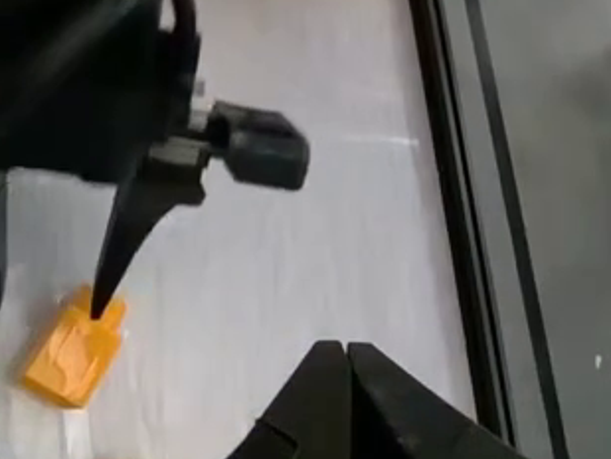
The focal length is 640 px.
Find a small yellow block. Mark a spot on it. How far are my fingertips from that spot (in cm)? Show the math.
Where the fingertips would meet: pixel (335, 379), depth: about 10.9 cm
Small yellow block: pixel (70, 361), depth: about 29.1 cm
Ahead = object depth - fingertip depth = 29.1 - 10.9 = 18.2 cm
Right of the fingertips: about -10.3 cm
Down from the fingertips: about 2.3 cm
Total distance = sqrt(ahead^2 + right^2 + down^2) = sqrt(18.2^2 + (-10.3)^2 + 2.3^2) = 21.0 cm
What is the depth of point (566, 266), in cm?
201.5
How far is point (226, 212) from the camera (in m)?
0.390
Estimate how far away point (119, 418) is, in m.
0.332
